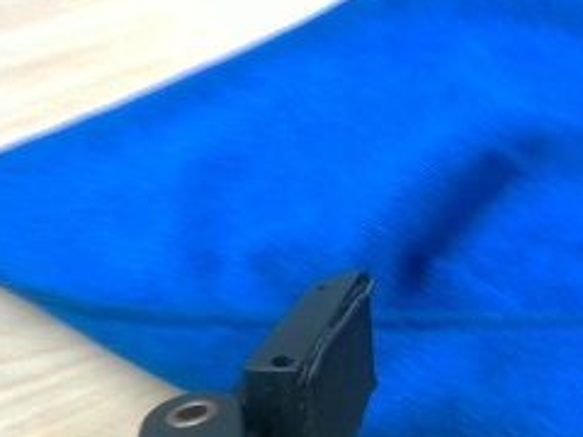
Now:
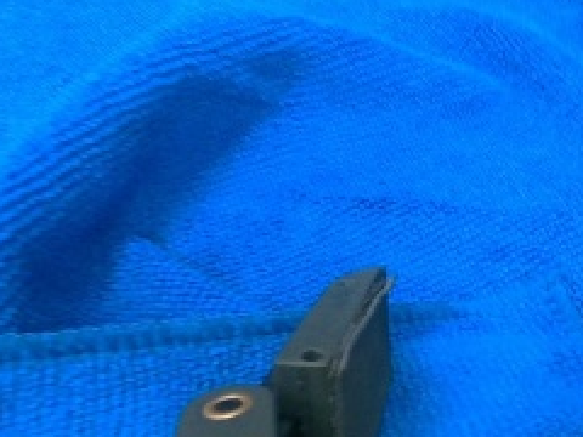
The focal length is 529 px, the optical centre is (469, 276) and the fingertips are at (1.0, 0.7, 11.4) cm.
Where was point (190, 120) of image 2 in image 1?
[474, 179]
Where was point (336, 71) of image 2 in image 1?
[567, 153]
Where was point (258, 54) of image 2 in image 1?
[523, 139]
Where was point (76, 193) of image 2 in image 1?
[422, 225]
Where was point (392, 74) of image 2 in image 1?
out of view
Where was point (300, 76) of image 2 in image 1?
[545, 156]
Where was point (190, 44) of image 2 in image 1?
[487, 130]
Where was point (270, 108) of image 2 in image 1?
[524, 177]
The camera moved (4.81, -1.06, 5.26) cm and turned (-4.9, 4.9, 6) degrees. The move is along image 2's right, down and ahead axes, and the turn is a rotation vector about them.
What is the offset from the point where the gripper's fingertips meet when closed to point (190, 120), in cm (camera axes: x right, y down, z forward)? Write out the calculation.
In image 1: (474, 179)
Lens distortion: small
With the camera's turn undone = (474, 179) rotated by (4.9, -4.9, -6) degrees = (416, 133)
Parallax in x = 416 - 190 = 226 px
Pixels from centre = 416 - 469 = -53 px
Depth = (focal length · move right - pixels from centre · move ahead) / parallax = (529 · 4.81 - (-53) · 5.26) / 226 = (2544.49 - (-278.78)) / 226 = 2823.27 / 226 = 12.5 cm
Right of the camera = (x - centre x) · depth / focal length = (190 - 469) · 12.5 / 529 = -6.6 cm
Down from the camera = (y - centre y) · depth / focal length = (120 - 276) · 12.5 / 529 = -3.7 cm
From the fingertips = (right, down, depth) - fingertips = (-6.6, -3.7, 12.5) - (1.0, 0.7, 11.4) = (-7.6, -4.4, 1.1) cm
Between the fingers? no
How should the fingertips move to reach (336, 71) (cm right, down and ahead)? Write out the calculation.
In image 1: (567, 153)
Lens distortion: small
With the camera's turn undone = (567, 153) rotated by (4.9, -4.9, -6) degrees = (507, 99)
Parallax in x = 507 - 336 = 171 px
Pixels from centre = 507 - 469 = 38 px
Depth = (focal length · move right - pixels from centre · move ahead) / parallax = (529 · 4.81 - 38 · 5.26) / 171 = (2544.49 - 199.88) / 171 = 2344.61 / 171 = 13.7 cm
Right of the camera = (x - centre x) · depth / focal length = (336 - 469) · 13.7 / 529 = -3.4 cm
Down from the camera = (y - centre y) · depth / focal length = (71 - 276) · 13.7 / 529 = -5.3 cm
From the fingertips = (right, down, depth) - fingertips = (-3.4, -5.3, 13.7) - (1.0, 0.7, 11.4) = (-4.4, -6.0, 2.3) cm
Between the fingers? no
